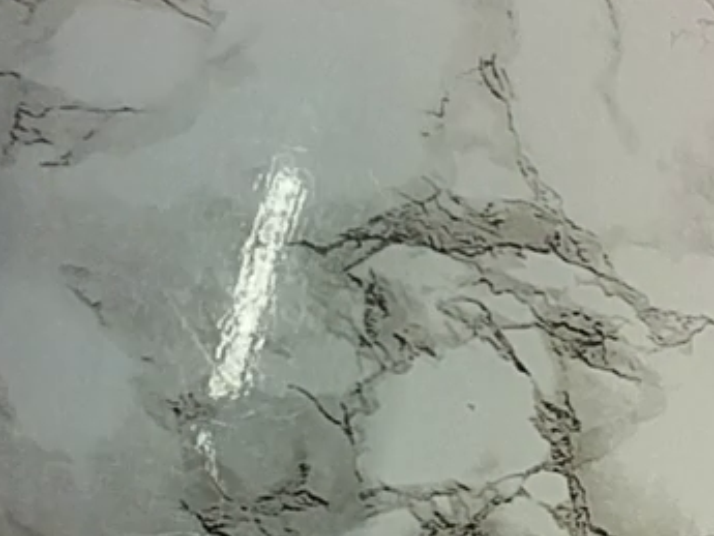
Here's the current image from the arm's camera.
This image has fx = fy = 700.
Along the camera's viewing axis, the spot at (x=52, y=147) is 5.7 in out.
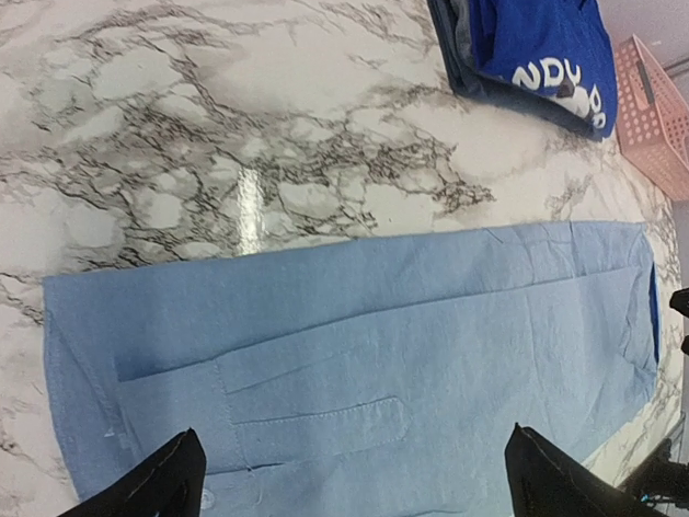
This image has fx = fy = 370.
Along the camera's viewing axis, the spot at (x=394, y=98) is 10.6 in out.
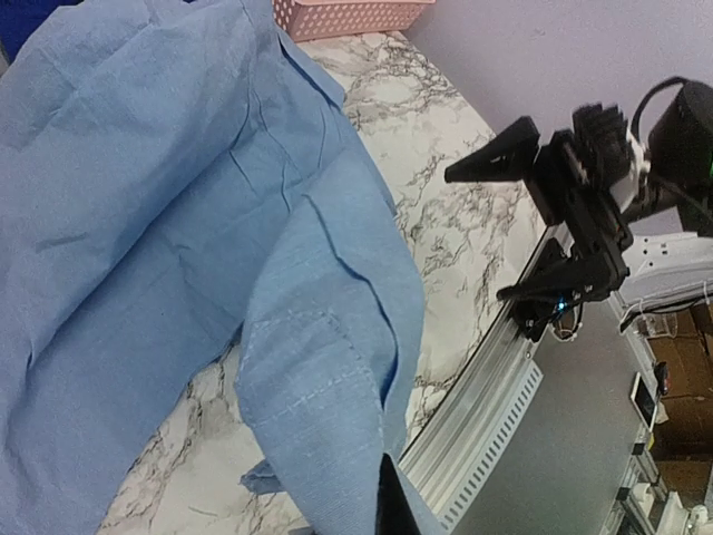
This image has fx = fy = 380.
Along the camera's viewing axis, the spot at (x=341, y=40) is 20.1 in out.
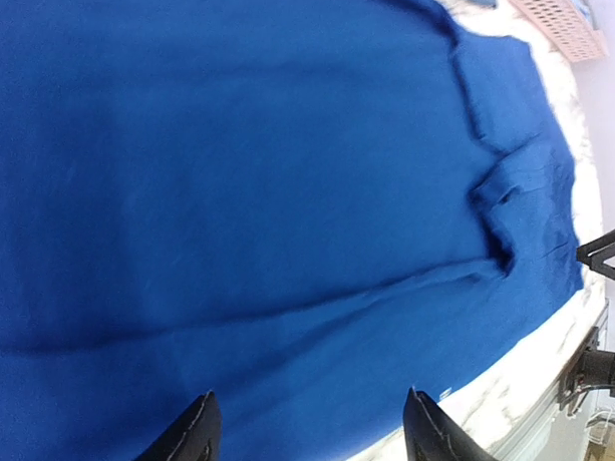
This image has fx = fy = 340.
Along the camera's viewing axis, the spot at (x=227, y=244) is 6.2 in out.
